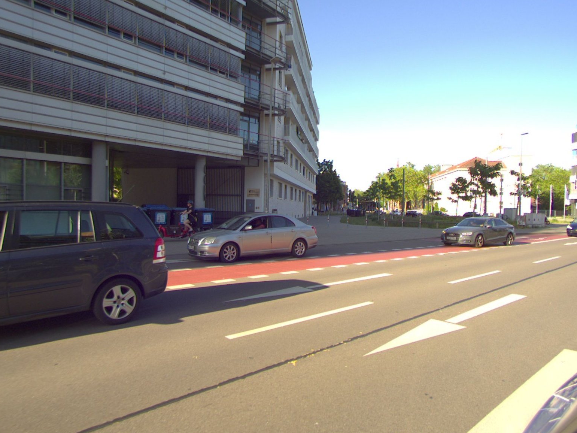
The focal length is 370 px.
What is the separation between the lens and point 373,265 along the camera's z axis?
10.7 m

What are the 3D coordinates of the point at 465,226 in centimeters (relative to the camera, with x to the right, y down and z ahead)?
(860, 45, 1864)

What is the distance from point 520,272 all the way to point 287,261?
614 centimetres

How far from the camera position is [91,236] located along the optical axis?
4747mm

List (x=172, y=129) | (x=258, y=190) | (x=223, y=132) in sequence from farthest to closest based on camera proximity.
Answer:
(x=258, y=190), (x=223, y=132), (x=172, y=129)

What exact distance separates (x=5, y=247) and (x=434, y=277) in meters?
8.29

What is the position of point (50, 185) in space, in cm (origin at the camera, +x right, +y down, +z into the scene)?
(-1071, -133, 1610)

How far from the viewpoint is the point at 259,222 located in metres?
12.3

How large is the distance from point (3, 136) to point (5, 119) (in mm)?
1356

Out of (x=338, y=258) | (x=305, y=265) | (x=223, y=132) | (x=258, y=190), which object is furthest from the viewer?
(x=258, y=190)

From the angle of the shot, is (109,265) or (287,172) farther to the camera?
(287,172)

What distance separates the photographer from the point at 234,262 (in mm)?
10933

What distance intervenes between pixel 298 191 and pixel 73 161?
31.6m

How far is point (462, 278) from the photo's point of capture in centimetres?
884

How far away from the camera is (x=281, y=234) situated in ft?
40.1

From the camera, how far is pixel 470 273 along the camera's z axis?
386 inches

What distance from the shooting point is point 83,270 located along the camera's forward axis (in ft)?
14.9

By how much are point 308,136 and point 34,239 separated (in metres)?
42.8

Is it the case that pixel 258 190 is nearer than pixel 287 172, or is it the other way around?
pixel 258 190

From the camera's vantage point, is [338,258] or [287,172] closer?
[338,258]

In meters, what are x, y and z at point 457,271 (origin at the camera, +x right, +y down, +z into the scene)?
(4.33, 1.36, 9.84)

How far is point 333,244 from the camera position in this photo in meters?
17.9

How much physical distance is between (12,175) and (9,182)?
0.34 metres
